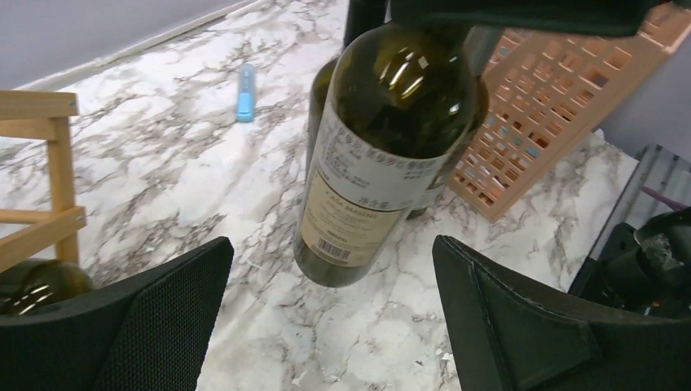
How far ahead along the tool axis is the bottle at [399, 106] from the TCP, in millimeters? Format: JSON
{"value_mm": 49}

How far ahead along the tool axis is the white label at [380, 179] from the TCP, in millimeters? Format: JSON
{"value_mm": 42}

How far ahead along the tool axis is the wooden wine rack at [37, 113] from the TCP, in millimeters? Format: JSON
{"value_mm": 143}

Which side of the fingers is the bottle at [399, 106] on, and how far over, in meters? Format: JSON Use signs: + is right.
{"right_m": 0.030}

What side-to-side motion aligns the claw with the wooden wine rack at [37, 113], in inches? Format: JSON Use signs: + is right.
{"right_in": -9.0}

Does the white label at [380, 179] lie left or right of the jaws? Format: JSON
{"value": "right"}

